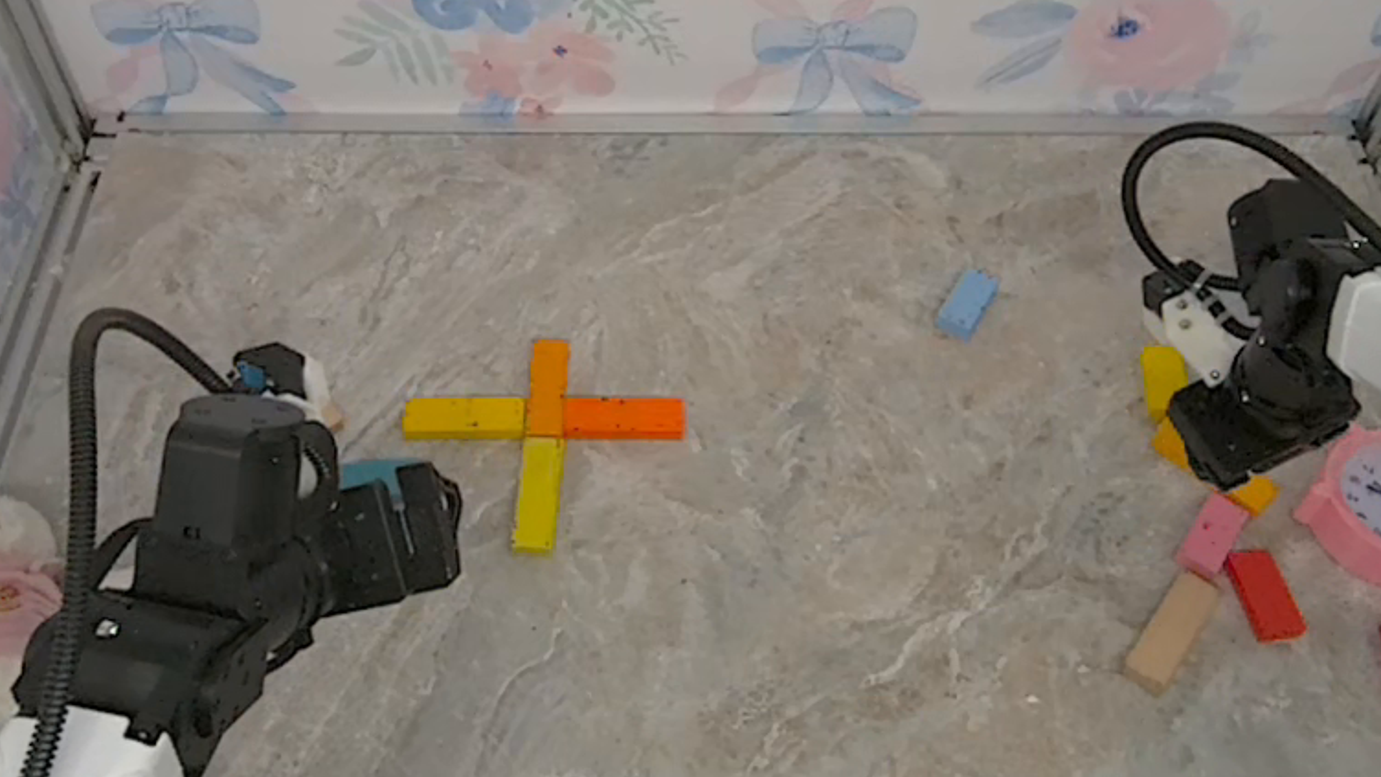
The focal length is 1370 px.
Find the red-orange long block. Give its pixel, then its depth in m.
(584, 416), 1.022 m
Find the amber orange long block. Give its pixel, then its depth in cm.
(553, 382), 104.8 cm
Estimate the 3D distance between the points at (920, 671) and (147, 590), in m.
0.525
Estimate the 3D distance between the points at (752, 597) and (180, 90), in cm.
69.3
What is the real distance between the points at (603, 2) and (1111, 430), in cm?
54.0
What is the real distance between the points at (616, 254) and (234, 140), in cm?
36.5
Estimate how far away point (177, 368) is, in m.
0.687
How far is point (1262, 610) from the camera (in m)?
0.934
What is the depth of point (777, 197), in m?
1.176
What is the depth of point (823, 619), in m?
0.935
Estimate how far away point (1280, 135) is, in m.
1.235
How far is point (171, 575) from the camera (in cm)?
60.3
